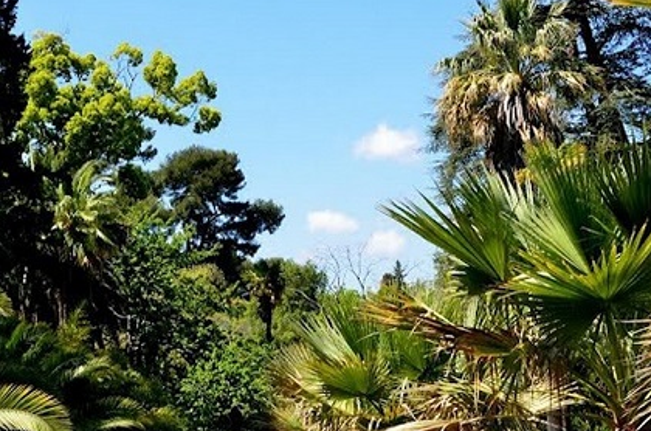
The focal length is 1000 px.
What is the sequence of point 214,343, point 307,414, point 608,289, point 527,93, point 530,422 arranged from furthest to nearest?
point 214,343 → point 527,93 → point 307,414 → point 530,422 → point 608,289

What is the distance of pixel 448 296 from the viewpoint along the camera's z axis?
9.34 metres

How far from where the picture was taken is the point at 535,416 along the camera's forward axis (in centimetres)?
754

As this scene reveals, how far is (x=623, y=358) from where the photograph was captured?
677cm

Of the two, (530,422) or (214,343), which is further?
(214,343)

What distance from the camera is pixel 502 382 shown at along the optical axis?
712 cm

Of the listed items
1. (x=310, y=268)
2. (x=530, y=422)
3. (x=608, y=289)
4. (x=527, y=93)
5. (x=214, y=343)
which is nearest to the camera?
(x=608, y=289)

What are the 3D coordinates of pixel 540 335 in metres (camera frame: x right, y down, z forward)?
(1.44, 0.81, 6.82)

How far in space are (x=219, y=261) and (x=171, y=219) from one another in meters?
11.5

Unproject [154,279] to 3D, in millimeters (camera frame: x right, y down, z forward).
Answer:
(-4820, 1805, 27905)

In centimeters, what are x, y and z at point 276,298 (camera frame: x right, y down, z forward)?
(-239, 400, 4831)

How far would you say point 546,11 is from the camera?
2887cm

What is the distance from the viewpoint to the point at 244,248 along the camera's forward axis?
57.3 metres

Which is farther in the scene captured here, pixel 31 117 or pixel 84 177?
pixel 31 117

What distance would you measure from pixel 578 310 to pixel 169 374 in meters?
23.6

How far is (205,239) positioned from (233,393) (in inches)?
1150

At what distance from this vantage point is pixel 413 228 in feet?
23.1

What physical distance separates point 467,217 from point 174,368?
76.6ft

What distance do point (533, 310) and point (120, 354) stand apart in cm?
1758

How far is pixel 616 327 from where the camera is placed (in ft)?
21.3

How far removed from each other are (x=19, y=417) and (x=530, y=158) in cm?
685

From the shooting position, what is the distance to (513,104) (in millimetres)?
22069

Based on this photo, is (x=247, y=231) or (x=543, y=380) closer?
(x=543, y=380)
